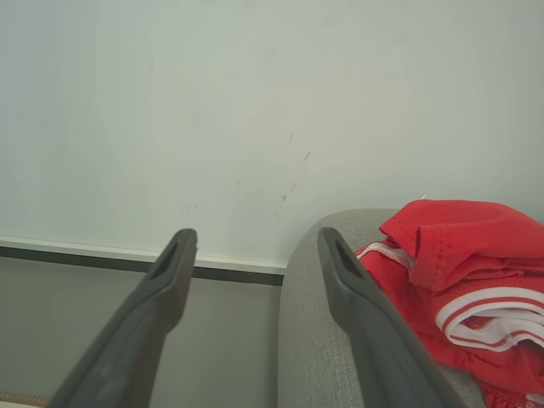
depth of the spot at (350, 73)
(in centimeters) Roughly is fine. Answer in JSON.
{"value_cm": 47}
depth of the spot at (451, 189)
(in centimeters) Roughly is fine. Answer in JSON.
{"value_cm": 55}
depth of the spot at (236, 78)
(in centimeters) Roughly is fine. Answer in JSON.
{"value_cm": 48}
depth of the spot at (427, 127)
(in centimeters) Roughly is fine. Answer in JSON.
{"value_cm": 50}
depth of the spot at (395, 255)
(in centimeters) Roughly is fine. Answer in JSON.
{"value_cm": 26}
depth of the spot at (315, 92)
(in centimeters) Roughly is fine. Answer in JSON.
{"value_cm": 49}
